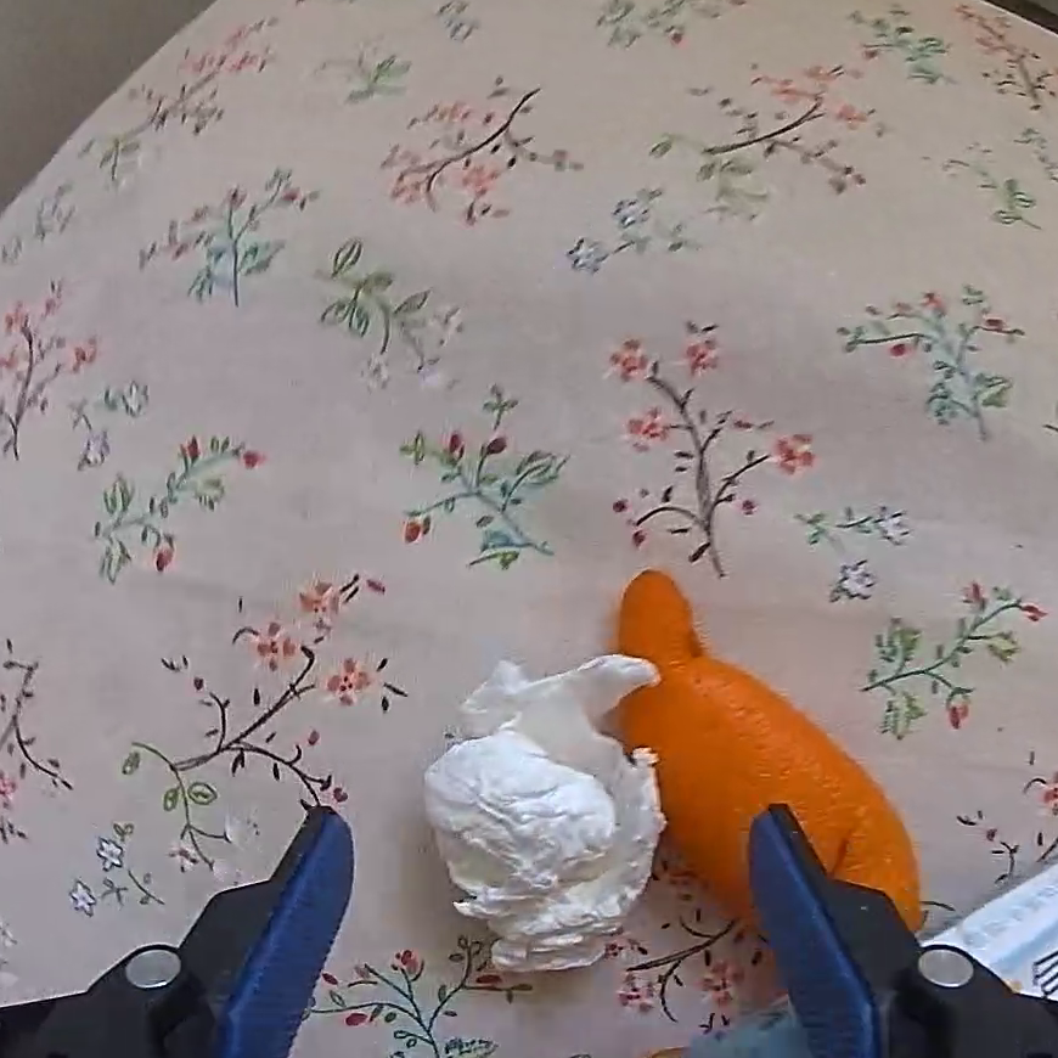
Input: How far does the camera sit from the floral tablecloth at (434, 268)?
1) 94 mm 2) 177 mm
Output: 2) 177 mm
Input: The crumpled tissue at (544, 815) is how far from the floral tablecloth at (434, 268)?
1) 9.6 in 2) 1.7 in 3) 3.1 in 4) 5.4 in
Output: 4) 5.4 in
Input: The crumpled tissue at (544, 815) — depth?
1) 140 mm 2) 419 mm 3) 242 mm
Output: 1) 140 mm
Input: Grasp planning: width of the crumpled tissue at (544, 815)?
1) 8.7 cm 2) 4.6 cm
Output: 2) 4.6 cm
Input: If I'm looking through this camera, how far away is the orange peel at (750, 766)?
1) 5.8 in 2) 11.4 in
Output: 1) 5.8 in
